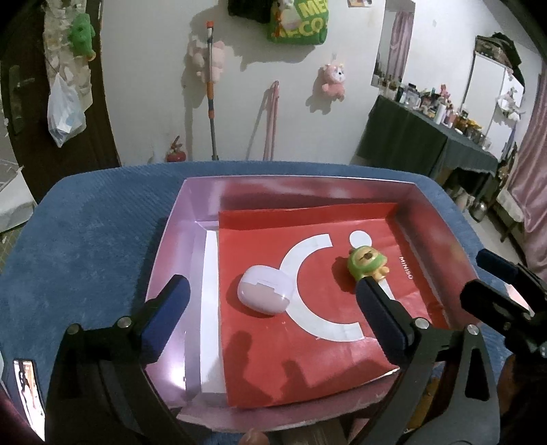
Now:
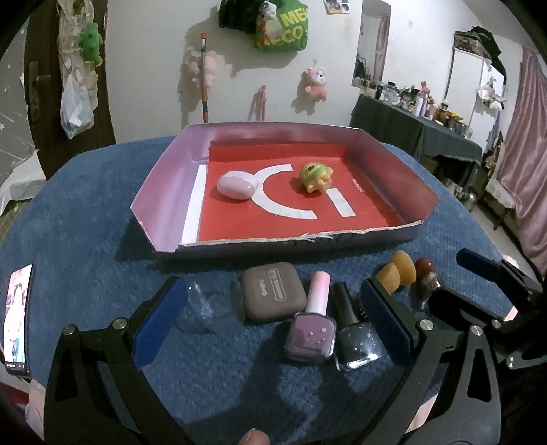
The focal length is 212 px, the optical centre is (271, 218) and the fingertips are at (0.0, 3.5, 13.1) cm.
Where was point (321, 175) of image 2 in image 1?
[378, 267]
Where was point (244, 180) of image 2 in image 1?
[277, 290]
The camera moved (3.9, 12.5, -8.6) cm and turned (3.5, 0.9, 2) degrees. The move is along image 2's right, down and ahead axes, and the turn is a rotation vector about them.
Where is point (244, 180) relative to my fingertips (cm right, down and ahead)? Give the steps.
Same point in image 1: (277, 290)
Lens distortion: small
Corrected for the turn = (277, 290) rotated by (-3.5, -0.9, -2) degrees = (277, 305)
Shift in y = 305 - 180 = 125 px
Pixels from centre = 305 - 218 = 87 px
Depth = (focal length * move down - pixels from centre * move ahead) / shift = (212 * 12.5 - 87 * (-8.6)) / 125 = (2650 - (-748.2)) / 125 = 3398.2 / 125 = 27.2 cm
Right of the camera = (x - centre x) * depth / focal length = (244 - 271) * 27.2 / 212 = -3.5 cm
Down from the camera = (y - centre y) * depth / focal length = (180 - 218) * 27.2 / 212 = -4.9 cm
Offset = (right, down, depth) - fingertips = (-3.5, -4.9, 27.2) - (0.0, 3.5, 13.1) = (-3.5, -8.4, 14.1) cm
If I closed now, would that point be between the fingertips? no
